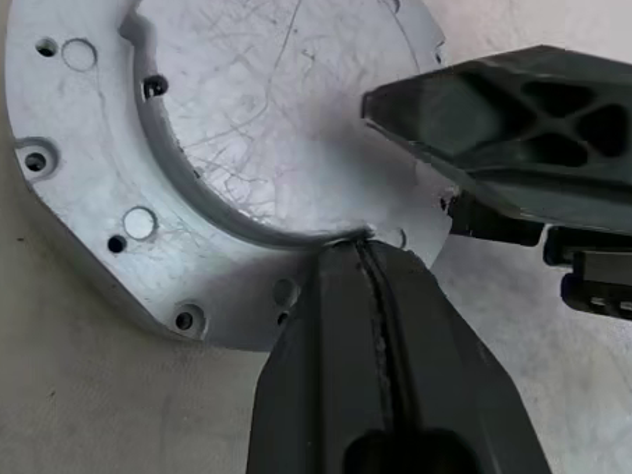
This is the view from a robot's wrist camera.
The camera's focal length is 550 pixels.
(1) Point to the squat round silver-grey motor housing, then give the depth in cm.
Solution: column 229, row 110, 9.0 cm
